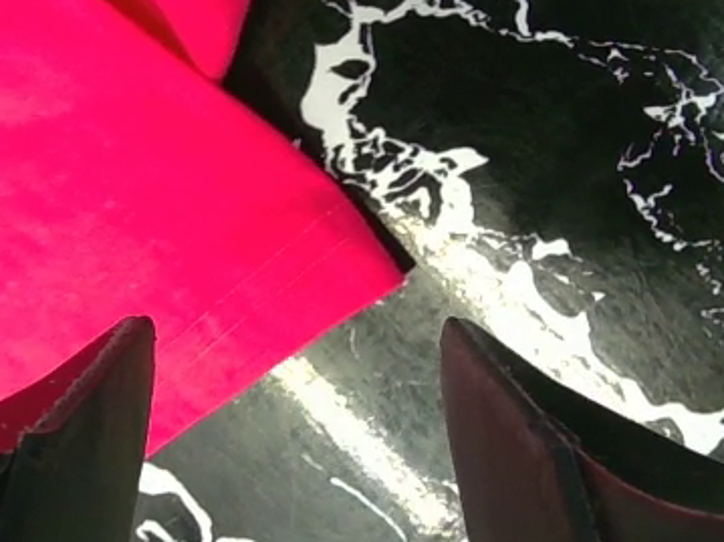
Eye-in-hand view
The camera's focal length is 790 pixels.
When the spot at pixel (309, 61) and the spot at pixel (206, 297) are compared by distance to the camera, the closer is the spot at pixel (309, 61).
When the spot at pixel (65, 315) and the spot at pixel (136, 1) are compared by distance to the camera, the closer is the spot at pixel (136, 1).
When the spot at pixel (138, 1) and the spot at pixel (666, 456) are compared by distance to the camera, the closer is the spot at pixel (666, 456).
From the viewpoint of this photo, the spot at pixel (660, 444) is 0.092m away.
